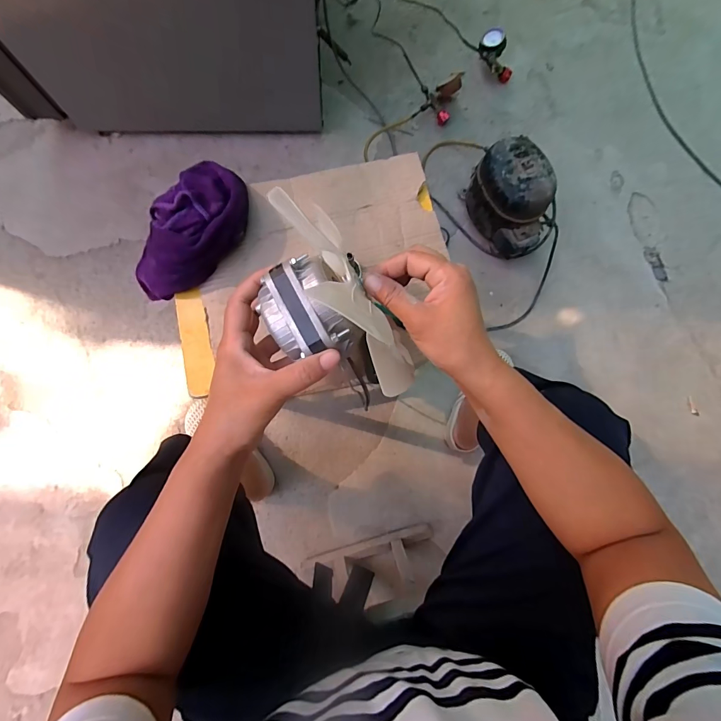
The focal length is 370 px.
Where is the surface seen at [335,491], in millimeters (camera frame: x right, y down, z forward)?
(-56, 295, 826)

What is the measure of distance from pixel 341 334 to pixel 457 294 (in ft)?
0.319

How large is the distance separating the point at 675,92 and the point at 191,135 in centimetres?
126.7

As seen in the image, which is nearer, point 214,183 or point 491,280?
point 214,183

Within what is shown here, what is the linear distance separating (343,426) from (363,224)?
0.509 metres

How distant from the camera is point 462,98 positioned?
3.216ft

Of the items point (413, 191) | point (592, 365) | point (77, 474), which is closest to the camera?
point (413, 191)

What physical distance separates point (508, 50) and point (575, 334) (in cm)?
81.2

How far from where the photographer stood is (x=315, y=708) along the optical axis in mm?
267

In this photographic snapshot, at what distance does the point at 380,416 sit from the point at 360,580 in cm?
39.8

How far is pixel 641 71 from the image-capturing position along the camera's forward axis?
3.256 ft

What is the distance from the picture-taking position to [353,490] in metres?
0.827

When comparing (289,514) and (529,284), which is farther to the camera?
(529,284)

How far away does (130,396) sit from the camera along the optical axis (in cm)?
84.9

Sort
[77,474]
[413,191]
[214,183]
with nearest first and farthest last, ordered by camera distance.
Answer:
[214,183]
[413,191]
[77,474]

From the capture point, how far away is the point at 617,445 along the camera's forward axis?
39.5 cm

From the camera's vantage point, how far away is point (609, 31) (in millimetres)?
964

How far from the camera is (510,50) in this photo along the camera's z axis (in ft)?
3.354

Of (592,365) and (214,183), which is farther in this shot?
(592,365)

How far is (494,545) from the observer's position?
0.429 metres

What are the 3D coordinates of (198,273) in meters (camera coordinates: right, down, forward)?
(-0.185, -0.099, 0.417)

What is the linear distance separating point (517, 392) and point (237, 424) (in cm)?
22.4

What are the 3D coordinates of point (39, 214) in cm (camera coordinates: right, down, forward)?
(-78.4, -35.6, 89.4)
